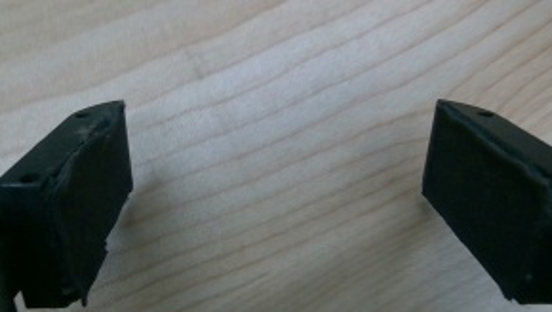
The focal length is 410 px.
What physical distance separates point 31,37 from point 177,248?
3.08 inches

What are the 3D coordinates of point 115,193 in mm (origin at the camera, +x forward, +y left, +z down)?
(83, 33, 8)

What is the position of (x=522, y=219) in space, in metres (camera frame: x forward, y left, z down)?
(0.070, -0.040, 0.010)

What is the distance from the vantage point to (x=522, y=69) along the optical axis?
0.402 feet

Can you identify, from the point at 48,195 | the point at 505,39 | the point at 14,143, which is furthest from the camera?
the point at 505,39

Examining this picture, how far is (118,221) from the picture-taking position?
101mm

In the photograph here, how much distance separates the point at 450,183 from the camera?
88 millimetres

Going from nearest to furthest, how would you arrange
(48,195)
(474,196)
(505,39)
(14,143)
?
1. (48,195)
2. (474,196)
3. (14,143)
4. (505,39)

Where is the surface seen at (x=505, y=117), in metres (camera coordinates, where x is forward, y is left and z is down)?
(0.117, -0.063, -0.011)

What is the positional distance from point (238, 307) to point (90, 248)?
0.126 feet

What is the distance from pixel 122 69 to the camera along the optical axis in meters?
0.12

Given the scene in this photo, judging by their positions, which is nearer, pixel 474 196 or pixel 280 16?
pixel 474 196

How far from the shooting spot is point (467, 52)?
0.12 m

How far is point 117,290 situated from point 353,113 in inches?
2.95

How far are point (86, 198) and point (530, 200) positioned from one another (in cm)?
7.4

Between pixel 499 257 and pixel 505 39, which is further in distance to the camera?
pixel 505 39

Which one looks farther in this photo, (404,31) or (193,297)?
(404,31)

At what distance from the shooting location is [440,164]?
0.298 feet

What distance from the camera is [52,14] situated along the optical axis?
0.12 metres

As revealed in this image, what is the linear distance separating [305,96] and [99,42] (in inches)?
2.47

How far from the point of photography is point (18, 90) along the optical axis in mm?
111

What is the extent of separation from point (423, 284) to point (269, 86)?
0.209 feet

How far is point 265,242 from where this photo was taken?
101 mm
